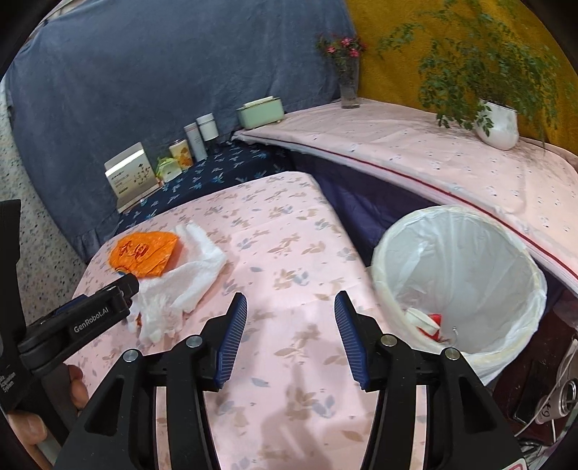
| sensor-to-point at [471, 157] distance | 0.370m |
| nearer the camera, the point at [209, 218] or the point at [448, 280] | the point at [448, 280] |
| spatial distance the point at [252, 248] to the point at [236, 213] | 0.126m |
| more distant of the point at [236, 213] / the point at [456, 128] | the point at [456, 128] |
